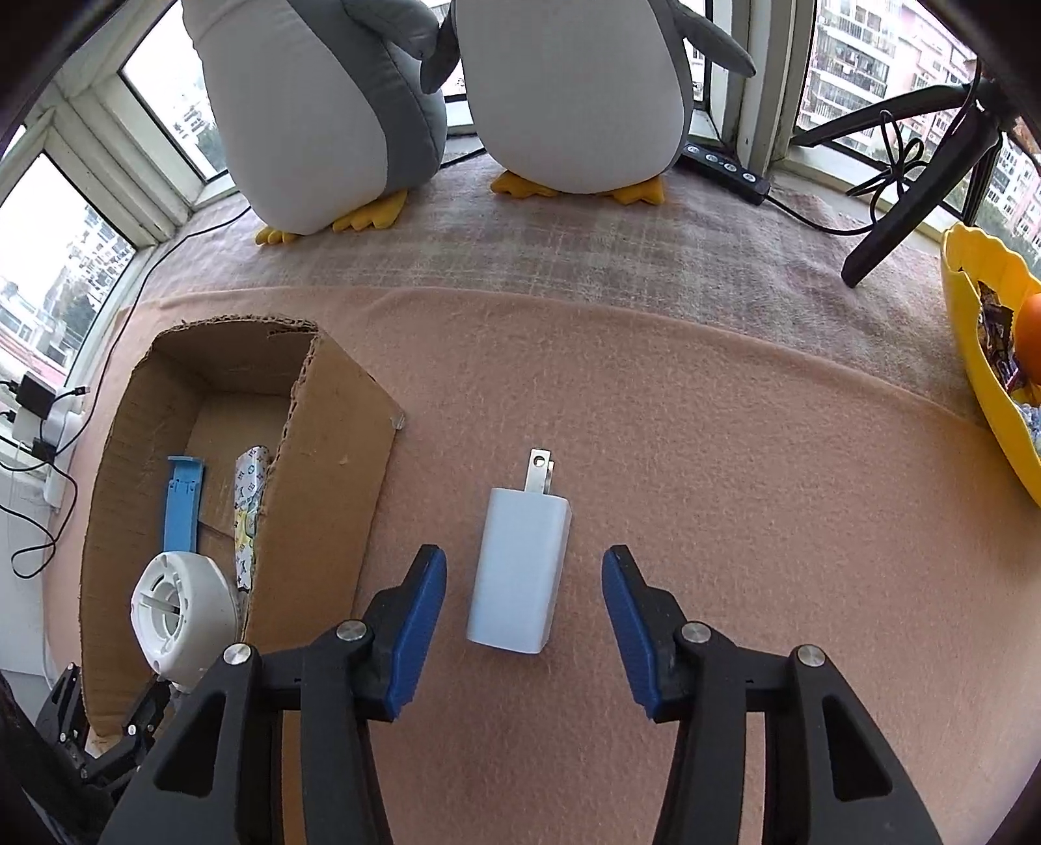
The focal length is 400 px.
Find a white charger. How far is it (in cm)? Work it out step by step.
Location: (526, 523)
Opposite edges: (482, 542), (563, 556)
Apparent span = sqrt((563 - 482)^2 + (556 - 542)^2) = 82 px
Actual span ≈ 2.4 cm
Depth = focal length * actual span / apparent span = 400 * 2.4 / 82 = 11.7 cm
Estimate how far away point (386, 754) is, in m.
0.12
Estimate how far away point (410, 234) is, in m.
0.22
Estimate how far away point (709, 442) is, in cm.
14.5
